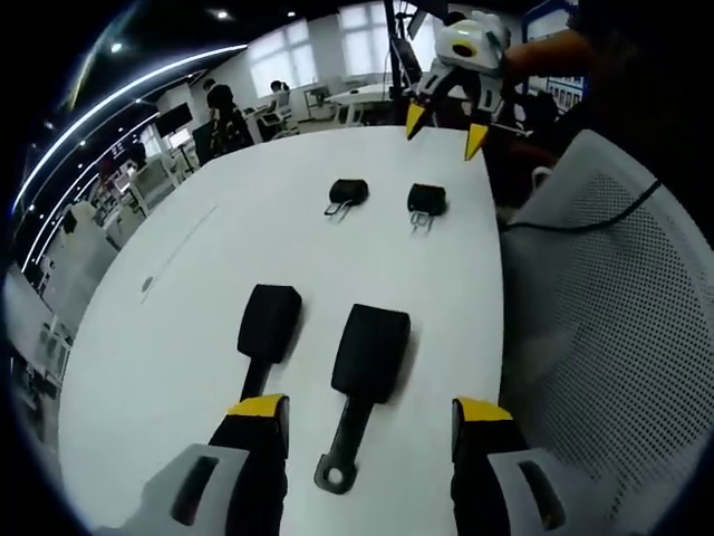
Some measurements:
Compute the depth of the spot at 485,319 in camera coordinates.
8.0 inches
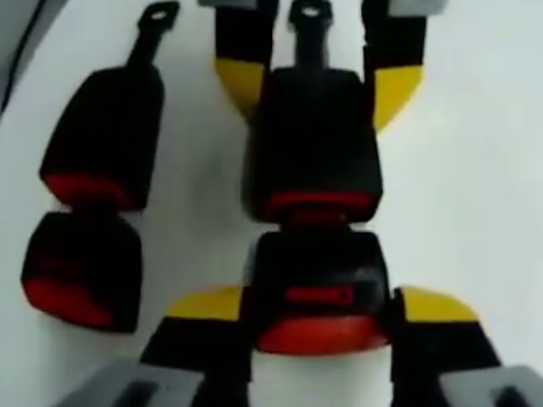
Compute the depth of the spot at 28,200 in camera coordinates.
6.4 inches
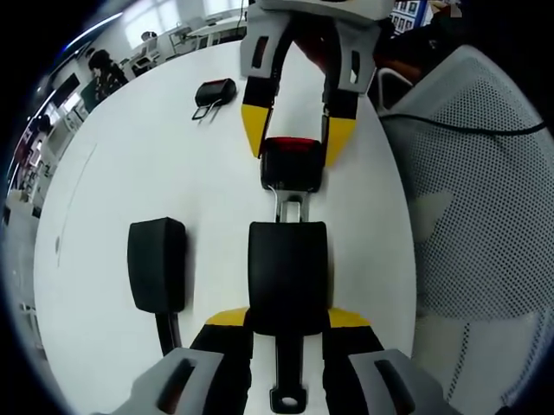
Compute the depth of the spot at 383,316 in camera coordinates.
4.7 inches
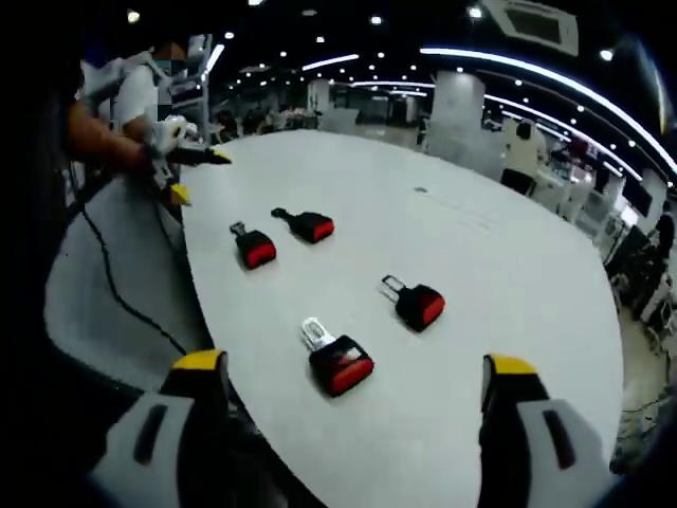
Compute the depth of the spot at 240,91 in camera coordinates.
179.5 inches
